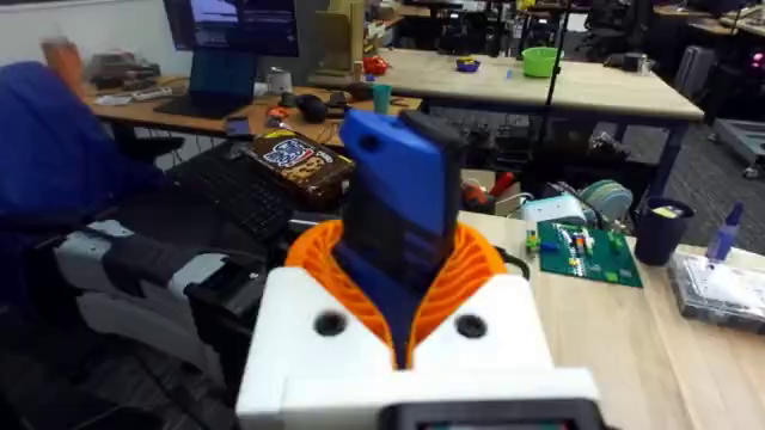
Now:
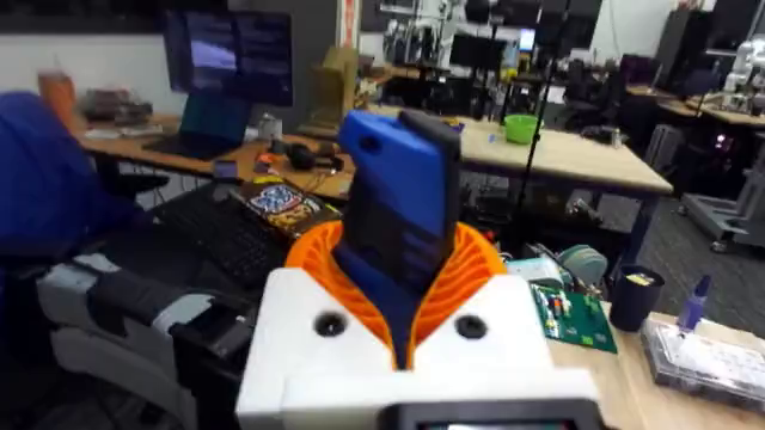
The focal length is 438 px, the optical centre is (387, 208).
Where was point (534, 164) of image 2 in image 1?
[555, 100]
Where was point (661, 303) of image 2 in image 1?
[690, 235]
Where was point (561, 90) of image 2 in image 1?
[583, 16]
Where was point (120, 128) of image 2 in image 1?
[129, 92]
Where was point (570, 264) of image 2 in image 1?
[594, 200]
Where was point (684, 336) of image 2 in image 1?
[713, 267]
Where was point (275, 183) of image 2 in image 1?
[287, 137]
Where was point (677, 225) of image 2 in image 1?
[707, 152]
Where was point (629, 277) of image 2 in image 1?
[655, 210]
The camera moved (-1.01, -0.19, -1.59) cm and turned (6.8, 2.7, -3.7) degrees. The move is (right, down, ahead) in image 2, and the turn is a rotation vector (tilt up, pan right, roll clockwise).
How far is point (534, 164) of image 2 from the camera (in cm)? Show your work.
Match in image 1: (555, 100)
Lens distortion: small
Corrected for the turn = (555, 100) rotated by (-6.8, -2.7, 3.7) degrees = (533, 165)
Parallax in x = 533 - 534 = -1 px, too small to triangulate
Depth ≈ 212.0 cm
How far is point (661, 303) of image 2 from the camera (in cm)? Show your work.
Match in image 1: (690, 235)
Lens distortion: small
Corrected for the turn = (690, 235) rotated by (-6.8, -2.7, 3.7) degrees = (661, 305)
Parallax in y = 305 - 303 = 2 px, too small to triangulate
Depth ≈ 253.5 cm
